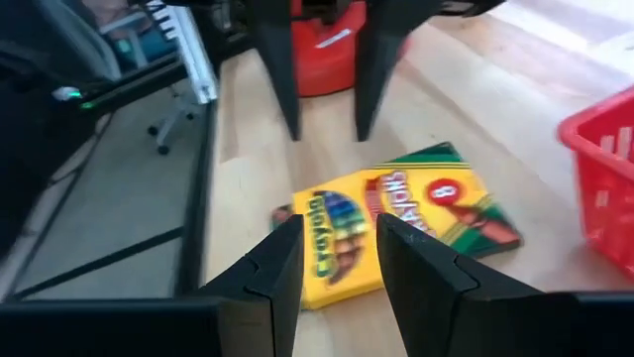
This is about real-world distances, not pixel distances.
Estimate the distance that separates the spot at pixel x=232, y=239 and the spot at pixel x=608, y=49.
That's roughly 268mm.
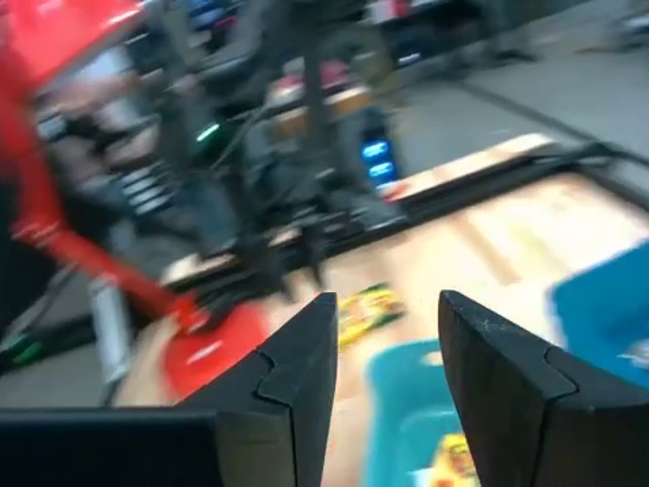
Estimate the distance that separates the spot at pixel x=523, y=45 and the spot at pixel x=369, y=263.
That's roughly 4650mm.
